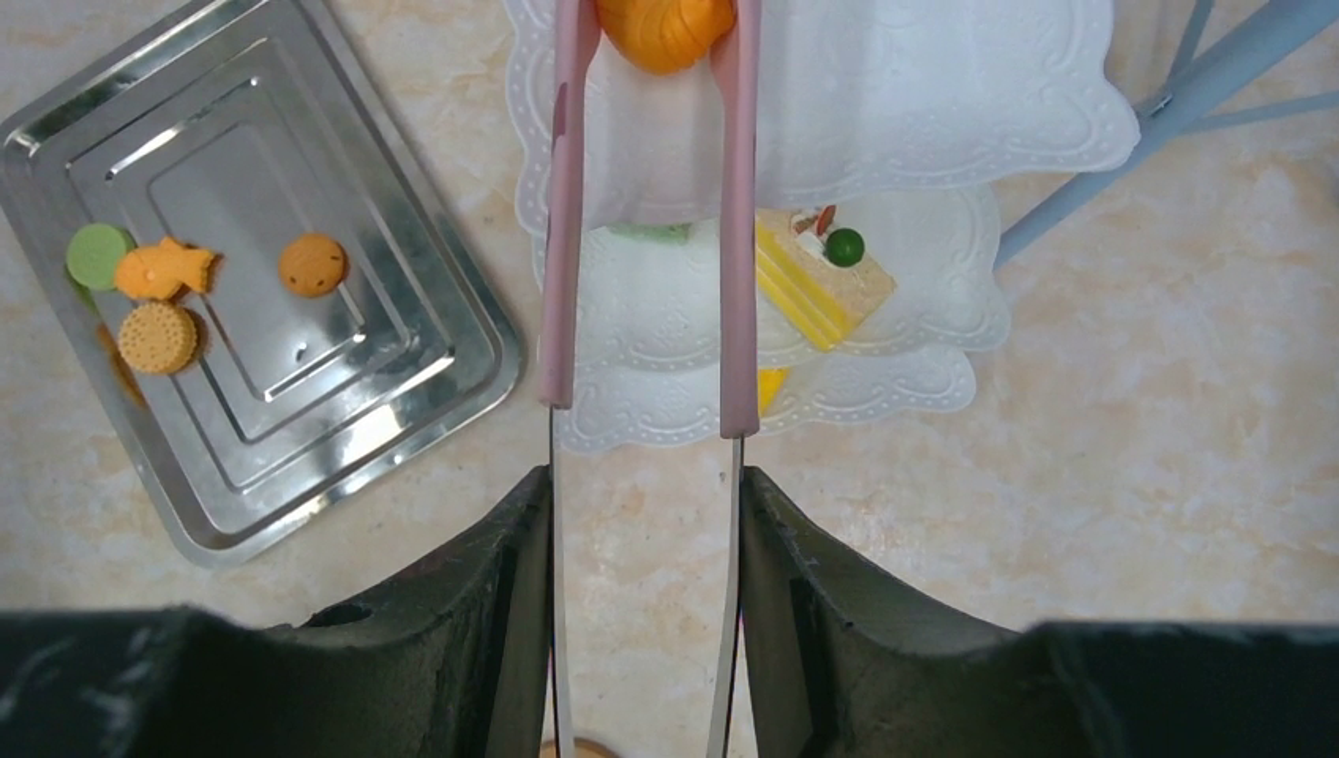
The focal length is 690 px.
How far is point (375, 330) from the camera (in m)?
0.444
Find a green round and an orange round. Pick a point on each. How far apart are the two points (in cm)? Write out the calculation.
Green round: pixel (100, 243), depth ≈ 45.4 cm
Orange round: pixel (313, 261), depth ≈ 44.3 cm
Gap in the image plane ≈ 15.2 cm
Depth gap = 45.4 − 44.3 = 1.1 cm
Distance = √(gap in the image plane² + depth gap²) = √(15.2² + 1.1²) = 15.2 cm
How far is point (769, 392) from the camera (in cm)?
39.1
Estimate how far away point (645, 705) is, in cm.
41.5
